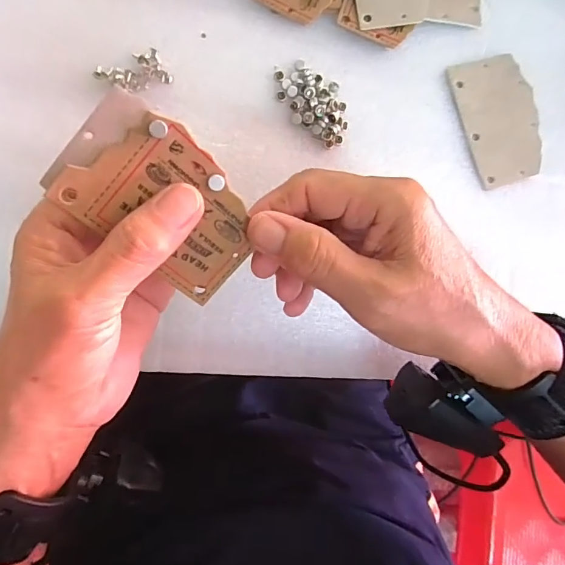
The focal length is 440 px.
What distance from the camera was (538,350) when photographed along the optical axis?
0.192 m

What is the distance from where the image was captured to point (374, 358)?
0.277 m

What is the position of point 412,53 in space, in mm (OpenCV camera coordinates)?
(86, -152, 288)

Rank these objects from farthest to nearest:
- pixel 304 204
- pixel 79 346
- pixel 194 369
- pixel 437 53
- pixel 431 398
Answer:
1. pixel 437 53
2. pixel 194 369
3. pixel 431 398
4. pixel 304 204
5. pixel 79 346

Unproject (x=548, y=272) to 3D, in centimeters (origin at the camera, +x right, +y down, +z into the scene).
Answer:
(18.1, -0.7, 29.8)

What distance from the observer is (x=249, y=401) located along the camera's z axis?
0.422m

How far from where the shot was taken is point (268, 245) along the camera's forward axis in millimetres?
188

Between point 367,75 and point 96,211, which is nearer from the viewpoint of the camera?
point 96,211

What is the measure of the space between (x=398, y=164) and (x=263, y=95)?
0.098 metres

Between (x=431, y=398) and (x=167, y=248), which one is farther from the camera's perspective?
(x=431, y=398)

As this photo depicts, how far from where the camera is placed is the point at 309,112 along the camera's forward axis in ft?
0.896

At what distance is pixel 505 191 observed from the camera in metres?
0.294

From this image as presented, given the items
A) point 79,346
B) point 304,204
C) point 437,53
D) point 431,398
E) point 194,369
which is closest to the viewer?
point 79,346

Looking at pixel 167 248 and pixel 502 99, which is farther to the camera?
pixel 502 99

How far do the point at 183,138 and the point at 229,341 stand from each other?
13.0 cm

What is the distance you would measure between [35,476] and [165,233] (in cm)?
12.3

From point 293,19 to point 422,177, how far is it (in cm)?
13.0

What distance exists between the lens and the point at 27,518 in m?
0.190

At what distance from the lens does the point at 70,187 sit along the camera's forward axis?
0.171 m

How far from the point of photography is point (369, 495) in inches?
12.70

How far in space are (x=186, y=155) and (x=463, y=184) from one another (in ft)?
0.647

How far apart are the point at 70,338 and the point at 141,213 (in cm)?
5.4

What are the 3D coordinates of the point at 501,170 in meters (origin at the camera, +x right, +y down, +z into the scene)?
(0.147, -0.075, 0.293)
